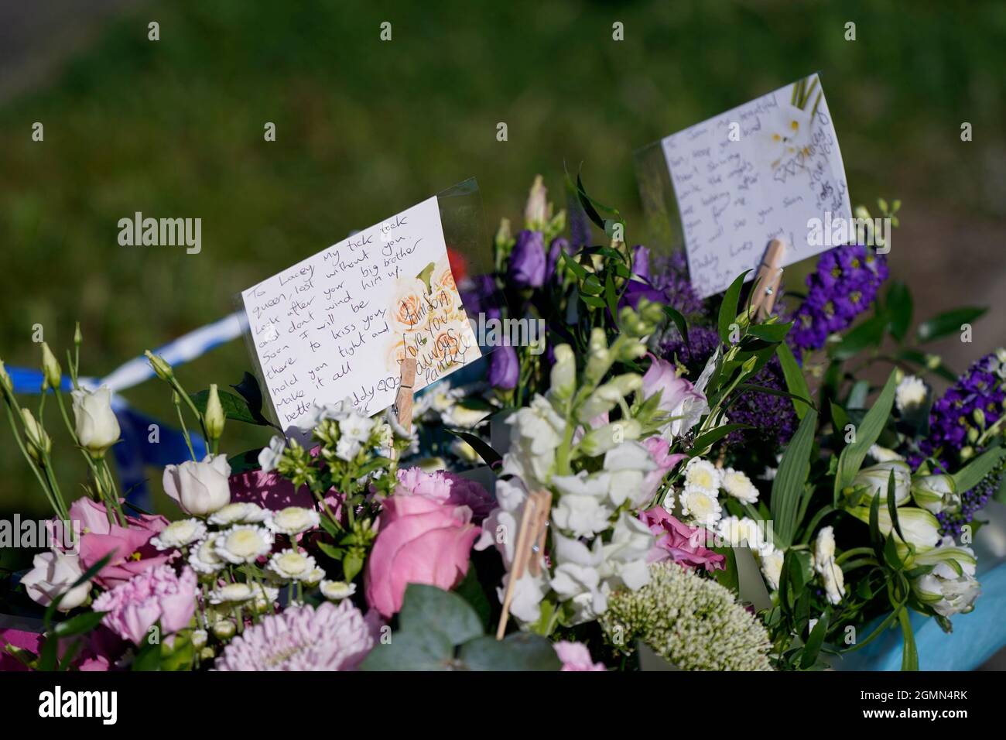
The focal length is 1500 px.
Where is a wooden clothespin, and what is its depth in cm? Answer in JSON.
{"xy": [527, 548], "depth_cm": 58.6}
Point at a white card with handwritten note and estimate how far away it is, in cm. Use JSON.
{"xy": [360, 318], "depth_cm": 69.9}
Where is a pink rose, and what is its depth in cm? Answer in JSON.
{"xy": [419, 541], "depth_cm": 60.4}
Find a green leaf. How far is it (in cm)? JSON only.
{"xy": [793, 479], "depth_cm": 73.9}
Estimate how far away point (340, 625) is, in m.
0.596
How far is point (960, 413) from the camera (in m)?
0.799
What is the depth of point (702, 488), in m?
0.702
